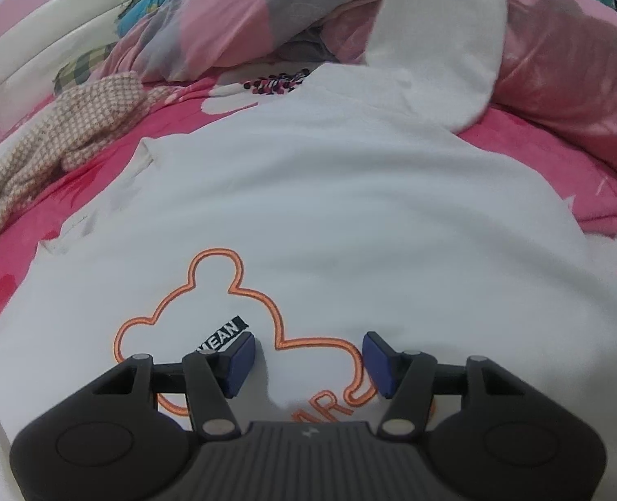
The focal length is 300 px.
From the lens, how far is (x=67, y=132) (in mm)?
305

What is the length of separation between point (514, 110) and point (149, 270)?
0.407m

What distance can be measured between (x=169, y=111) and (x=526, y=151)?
445 millimetres

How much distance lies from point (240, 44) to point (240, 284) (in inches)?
13.30

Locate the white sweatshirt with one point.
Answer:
(327, 200)

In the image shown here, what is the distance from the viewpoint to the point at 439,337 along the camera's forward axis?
0.147m

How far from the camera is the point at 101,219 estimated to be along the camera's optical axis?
9.41 inches

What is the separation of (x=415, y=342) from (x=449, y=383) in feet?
0.208

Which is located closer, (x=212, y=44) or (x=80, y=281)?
(x=80, y=281)

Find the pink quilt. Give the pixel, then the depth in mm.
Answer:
(233, 33), 314 mm

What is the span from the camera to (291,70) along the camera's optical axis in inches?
15.42

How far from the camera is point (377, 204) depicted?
0.197 meters

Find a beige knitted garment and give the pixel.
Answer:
[62, 127]

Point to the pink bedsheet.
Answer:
(29, 249)

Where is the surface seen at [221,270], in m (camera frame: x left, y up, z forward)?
(0.056, -0.012, 0.190)

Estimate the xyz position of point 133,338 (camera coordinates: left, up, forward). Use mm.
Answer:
(114, -56, 168)

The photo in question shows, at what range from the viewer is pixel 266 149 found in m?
0.244

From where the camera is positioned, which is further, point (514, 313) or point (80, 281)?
point (80, 281)

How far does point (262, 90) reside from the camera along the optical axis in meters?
0.352

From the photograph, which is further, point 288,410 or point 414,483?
point 288,410

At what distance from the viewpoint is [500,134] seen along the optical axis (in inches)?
9.57
